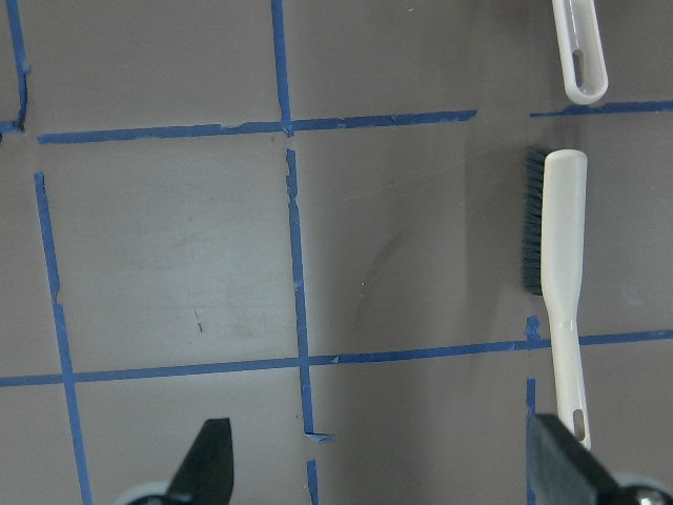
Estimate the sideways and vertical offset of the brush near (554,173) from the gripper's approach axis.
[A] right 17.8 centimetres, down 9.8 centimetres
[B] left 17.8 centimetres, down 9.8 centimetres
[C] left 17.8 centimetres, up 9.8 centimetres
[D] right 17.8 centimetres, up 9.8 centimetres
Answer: [D] right 17.8 centimetres, up 9.8 centimetres
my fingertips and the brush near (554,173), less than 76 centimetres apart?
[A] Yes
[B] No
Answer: [A] Yes
